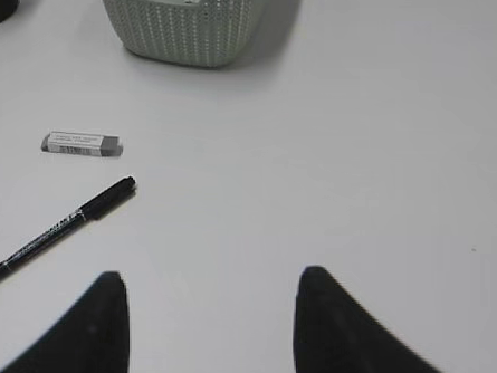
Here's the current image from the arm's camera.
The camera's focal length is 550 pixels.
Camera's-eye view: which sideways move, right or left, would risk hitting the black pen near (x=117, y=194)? Left
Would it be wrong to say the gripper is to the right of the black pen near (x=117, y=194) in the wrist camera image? No
